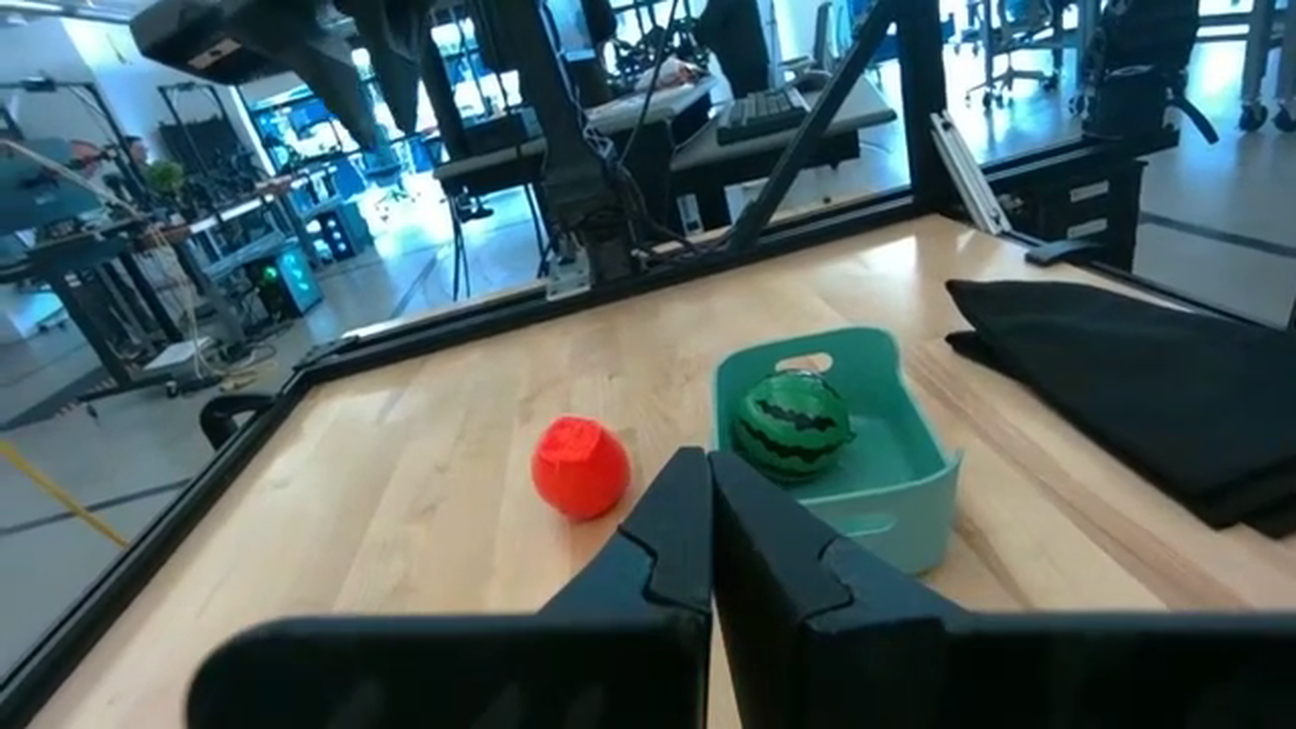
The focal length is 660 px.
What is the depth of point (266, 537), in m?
0.46
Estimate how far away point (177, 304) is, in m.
4.09
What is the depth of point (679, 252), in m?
0.76
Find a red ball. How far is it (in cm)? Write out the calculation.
Pixel: (578, 458)
Opposite edges: (540, 436), (618, 498)
Span in pixels = √((618 - 540)² + (498 - 436)²) = 100 px
True span ≈ 5.7 cm
Distance = focal length · true span / span in pixels = 660 · 5.7 / 100 = 37.6 cm
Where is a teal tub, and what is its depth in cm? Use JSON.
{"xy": [883, 495], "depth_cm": 25.9}
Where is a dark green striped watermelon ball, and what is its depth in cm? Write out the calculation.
Pixel: (794, 434)
Opposite edges: (753, 388), (831, 465)
Span in pixels = √((831 - 753)² + (465 - 388)²) = 110 px
True span ≈ 5.8 cm
Distance = focal length · true span / span in pixels = 660 · 5.8 / 110 = 34.8 cm
